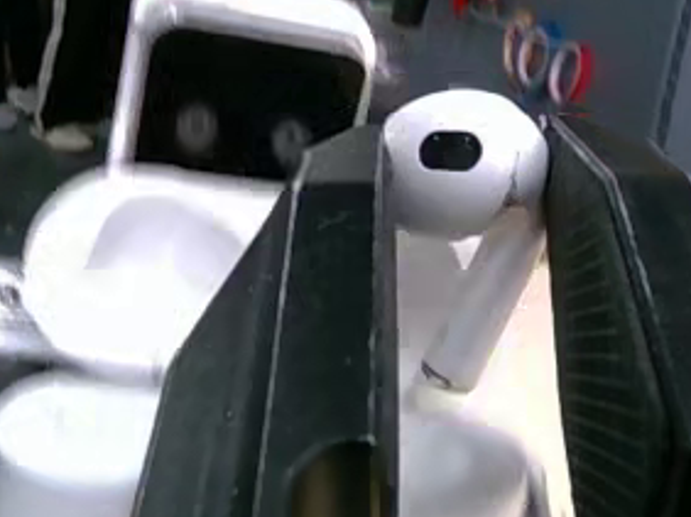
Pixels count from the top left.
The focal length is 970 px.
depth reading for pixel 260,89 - 7 inches
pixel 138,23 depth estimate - 7 inches
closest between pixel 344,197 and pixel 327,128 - Pixel 344,197
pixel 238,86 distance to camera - 7 inches
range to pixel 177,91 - 7 inches
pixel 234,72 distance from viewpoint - 7 inches
